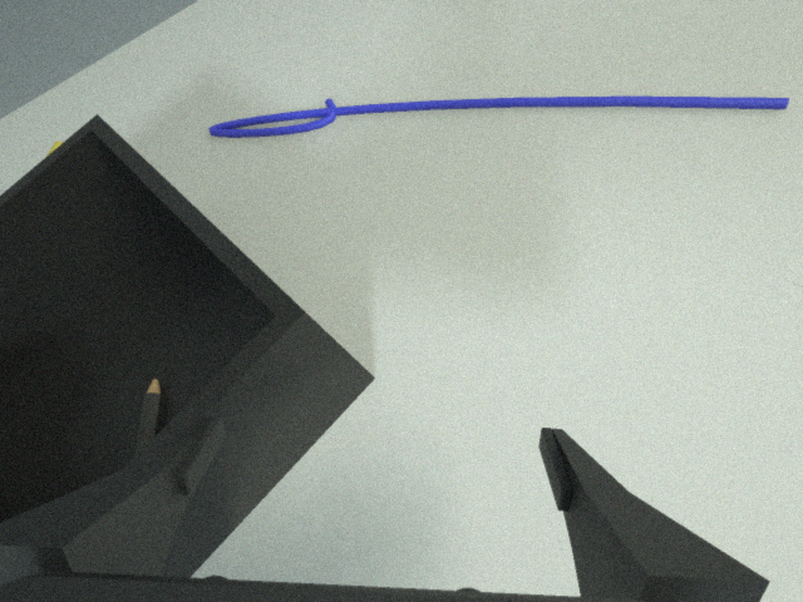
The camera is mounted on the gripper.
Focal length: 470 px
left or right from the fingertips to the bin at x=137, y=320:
Left.
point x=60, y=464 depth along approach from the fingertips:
6.7cm.
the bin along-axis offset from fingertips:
12.0cm.
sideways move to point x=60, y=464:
15.9cm to the left.
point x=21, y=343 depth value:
24.5cm.
